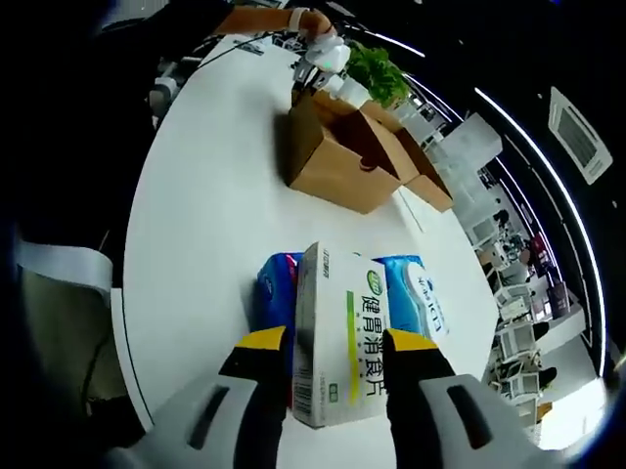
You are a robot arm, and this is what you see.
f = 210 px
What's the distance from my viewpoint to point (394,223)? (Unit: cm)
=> 43.3 cm
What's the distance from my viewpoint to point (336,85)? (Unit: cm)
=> 107.9 cm
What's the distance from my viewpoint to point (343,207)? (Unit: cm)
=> 34.7 cm
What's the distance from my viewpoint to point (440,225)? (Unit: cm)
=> 66.0 cm
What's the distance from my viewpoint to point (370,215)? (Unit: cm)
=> 38.6 cm
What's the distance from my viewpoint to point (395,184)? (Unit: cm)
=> 31.5 cm
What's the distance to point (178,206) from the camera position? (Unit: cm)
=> 17.5 cm
